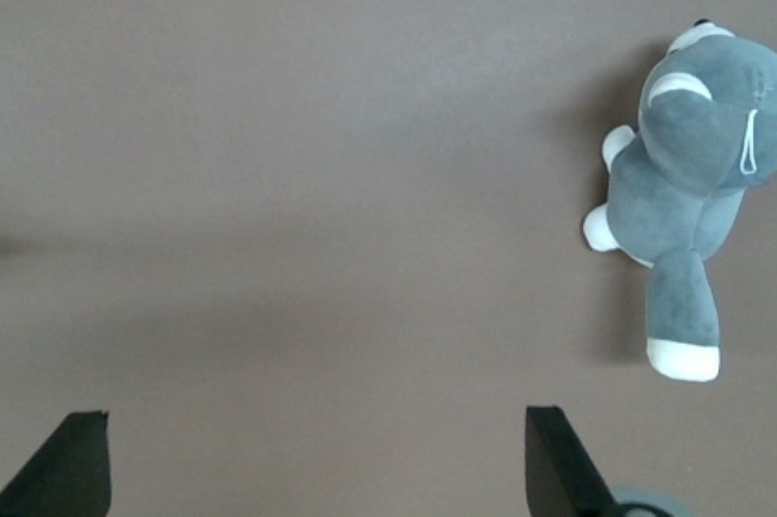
Prompt: The toy seen at (x=728, y=114) sits on which side of the fingers, left or right?
Response: right

Prompt: Along the approach direction, how far must the gripper still advance to reach the toy seen at (x=728, y=114)?
Response: 32.4 cm

Prompt: in gripper-cam coordinates, is the toy seen at (x=728, y=114) an up move or a down move?
Response: up

